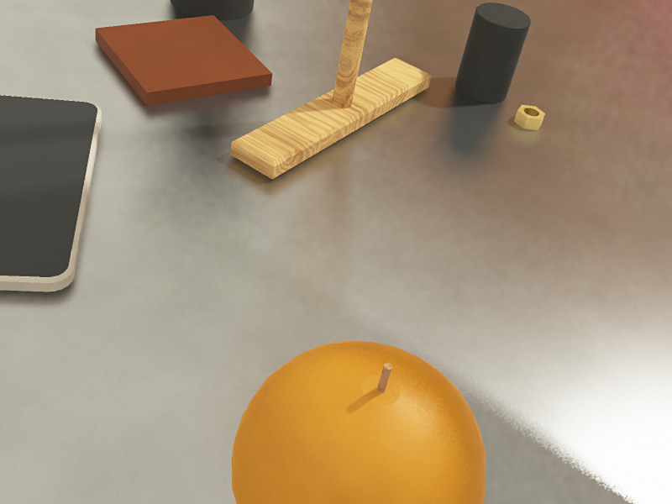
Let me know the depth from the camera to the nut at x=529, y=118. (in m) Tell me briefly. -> That's 0.530m.
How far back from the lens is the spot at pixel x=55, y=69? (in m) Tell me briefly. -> The spot at pixel x=55, y=69 sits about 0.498m away.
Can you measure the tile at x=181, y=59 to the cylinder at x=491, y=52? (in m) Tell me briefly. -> Approximately 0.194m.
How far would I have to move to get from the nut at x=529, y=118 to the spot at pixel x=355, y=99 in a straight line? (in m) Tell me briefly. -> Just about 0.113m.
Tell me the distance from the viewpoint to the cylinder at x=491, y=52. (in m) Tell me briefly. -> Roughly 0.531m from the viewpoint.
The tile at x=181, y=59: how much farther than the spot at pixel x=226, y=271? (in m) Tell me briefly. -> By about 0.128m.
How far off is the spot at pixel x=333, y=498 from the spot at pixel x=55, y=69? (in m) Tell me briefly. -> About 0.361m.
